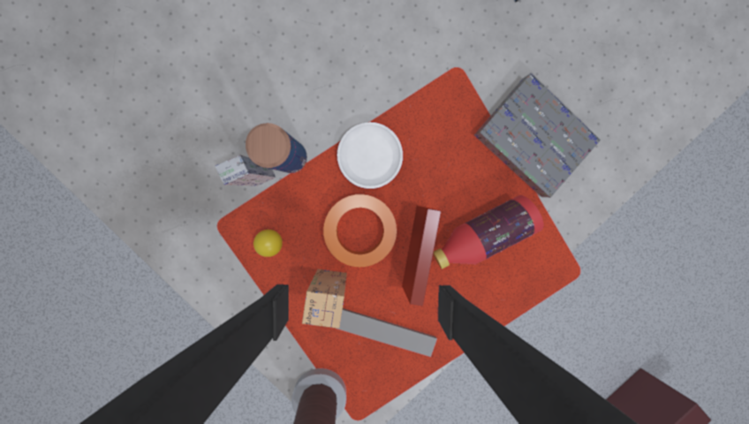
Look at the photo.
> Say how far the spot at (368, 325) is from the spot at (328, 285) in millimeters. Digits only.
131
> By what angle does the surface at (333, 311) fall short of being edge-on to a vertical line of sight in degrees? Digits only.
90
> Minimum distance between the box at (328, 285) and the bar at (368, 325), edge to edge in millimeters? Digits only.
17
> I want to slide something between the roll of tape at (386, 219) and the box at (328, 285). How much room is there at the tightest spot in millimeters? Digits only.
19
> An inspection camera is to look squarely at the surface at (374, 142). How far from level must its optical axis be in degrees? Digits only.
90
